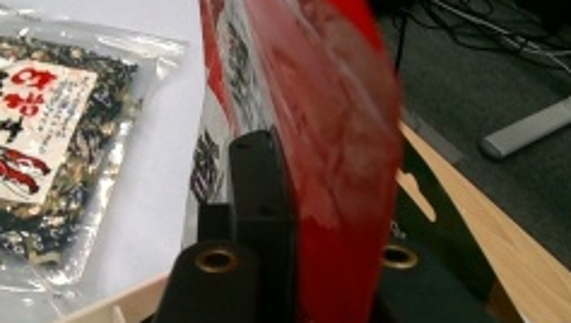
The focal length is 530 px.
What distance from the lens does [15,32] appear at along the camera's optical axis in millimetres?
384

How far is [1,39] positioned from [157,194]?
17.9cm

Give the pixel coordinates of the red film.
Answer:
[297, 54]

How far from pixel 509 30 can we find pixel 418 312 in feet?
6.606

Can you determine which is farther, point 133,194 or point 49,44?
point 49,44

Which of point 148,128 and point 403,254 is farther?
point 148,128

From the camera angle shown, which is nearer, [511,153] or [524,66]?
[511,153]

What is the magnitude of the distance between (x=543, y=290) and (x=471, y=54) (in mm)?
1507

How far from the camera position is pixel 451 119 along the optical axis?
150.9cm

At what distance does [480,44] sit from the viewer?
5.877ft

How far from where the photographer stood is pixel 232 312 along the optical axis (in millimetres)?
62

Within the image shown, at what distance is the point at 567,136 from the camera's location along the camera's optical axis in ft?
5.097

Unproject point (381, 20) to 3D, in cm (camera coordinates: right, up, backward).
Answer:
(31.1, 46.2, -173.5)

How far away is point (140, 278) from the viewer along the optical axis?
0.294m

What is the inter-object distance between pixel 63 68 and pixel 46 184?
0.105 metres

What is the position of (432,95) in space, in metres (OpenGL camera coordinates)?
(0.421, 0.194, -1.565)

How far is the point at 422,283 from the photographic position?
70 mm

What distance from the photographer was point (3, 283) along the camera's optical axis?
0.856ft
